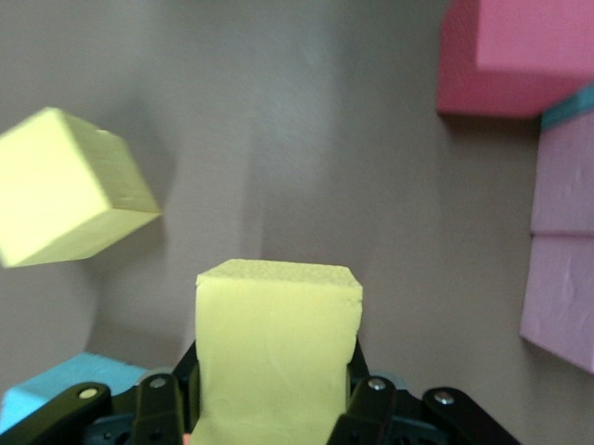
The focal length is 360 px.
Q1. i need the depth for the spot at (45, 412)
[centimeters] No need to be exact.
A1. Approximately 10 cm.

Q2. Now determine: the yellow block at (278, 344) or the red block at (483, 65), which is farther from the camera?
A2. The more distant is the red block.

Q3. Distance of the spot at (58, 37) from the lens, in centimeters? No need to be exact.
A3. That's 24 cm.

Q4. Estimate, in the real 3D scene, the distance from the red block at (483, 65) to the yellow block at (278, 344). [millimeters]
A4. Around 157 mm.

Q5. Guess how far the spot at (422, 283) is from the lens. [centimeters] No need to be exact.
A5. It's 22 cm away.

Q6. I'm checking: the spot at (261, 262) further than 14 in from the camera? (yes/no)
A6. No.

